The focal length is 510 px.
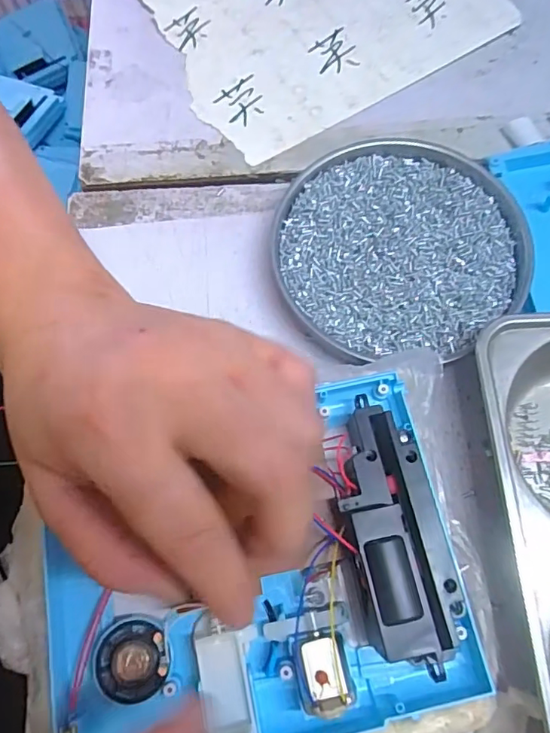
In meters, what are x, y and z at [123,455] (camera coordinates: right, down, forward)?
(-0.042, 0.025, 0.142)

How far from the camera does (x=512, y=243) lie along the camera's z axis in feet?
0.93

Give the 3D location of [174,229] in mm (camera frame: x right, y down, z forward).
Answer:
(-62, -84, 314)

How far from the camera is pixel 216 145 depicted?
323 millimetres

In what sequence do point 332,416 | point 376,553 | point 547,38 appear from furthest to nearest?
point 547,38
point 332,416
point 376,553

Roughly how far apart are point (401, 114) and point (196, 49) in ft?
0.48

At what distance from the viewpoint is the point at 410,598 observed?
0.18 meters

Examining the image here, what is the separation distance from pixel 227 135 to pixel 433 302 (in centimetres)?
16.8

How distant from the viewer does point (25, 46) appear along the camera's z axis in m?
0.89

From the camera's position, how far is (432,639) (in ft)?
0.58

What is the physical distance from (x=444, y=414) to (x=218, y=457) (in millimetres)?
164

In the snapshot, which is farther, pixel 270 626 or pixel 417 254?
pixel 417 254

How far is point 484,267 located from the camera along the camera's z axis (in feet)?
0.92

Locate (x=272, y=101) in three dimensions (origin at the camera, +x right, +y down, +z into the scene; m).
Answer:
(-0.002, -0.172, 0.332)

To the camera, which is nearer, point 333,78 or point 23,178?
point 23,178

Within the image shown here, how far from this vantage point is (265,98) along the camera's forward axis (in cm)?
33.3

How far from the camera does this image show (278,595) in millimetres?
216

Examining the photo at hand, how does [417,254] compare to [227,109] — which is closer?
[417,254]

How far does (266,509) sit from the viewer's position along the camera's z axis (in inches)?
5.86

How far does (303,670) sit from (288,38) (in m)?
0.37

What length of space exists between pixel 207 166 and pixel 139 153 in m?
0.04

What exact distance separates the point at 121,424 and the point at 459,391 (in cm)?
19.1

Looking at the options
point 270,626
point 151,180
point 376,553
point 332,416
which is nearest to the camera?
point 376,553
